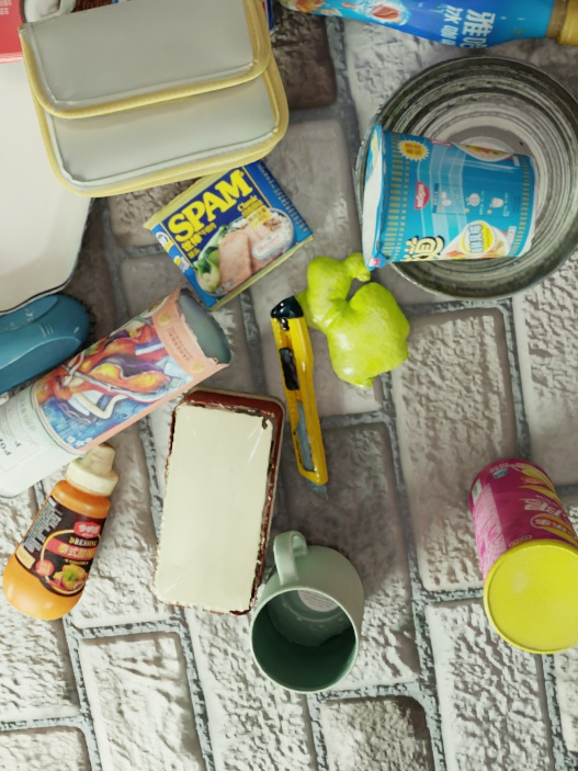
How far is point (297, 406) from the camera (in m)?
0.78
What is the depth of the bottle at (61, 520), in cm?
81.8
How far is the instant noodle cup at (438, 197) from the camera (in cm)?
70.0
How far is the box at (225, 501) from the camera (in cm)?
79.0
